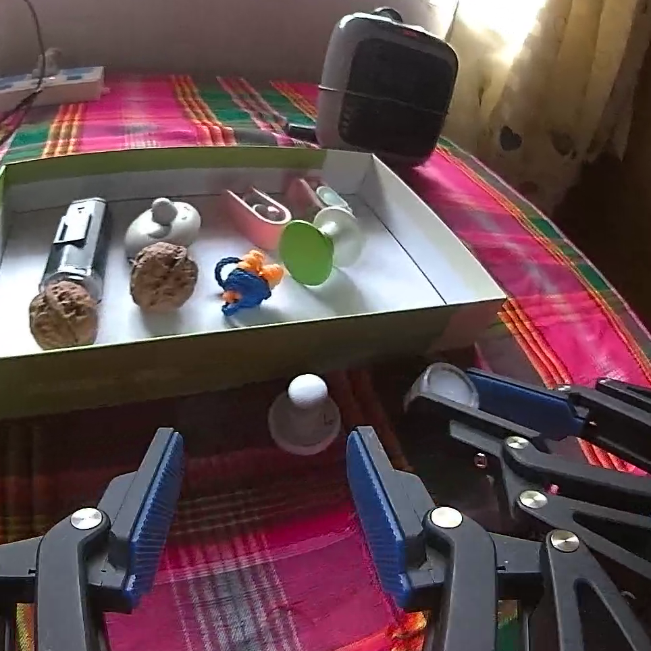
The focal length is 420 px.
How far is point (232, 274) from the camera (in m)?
0.181
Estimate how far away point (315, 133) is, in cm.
34.0
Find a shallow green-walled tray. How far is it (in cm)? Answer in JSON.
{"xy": [144, 372], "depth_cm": 13.8}
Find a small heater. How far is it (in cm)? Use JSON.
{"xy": [389, 92], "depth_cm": 29.1}
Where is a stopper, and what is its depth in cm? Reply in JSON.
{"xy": [303, 419], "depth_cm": 13.9}
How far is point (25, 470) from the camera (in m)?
0.123
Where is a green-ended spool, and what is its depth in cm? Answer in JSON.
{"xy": [319, 249], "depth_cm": 19.2}
